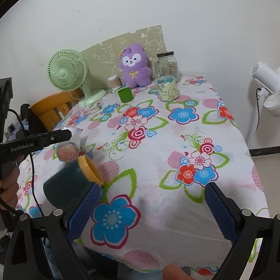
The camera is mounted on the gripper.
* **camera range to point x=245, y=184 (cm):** 16
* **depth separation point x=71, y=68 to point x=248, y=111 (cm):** 14
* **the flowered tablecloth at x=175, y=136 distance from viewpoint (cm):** 29
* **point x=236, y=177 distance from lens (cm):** 17
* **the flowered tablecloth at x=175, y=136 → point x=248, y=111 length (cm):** 70
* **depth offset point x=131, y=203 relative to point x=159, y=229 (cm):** 4
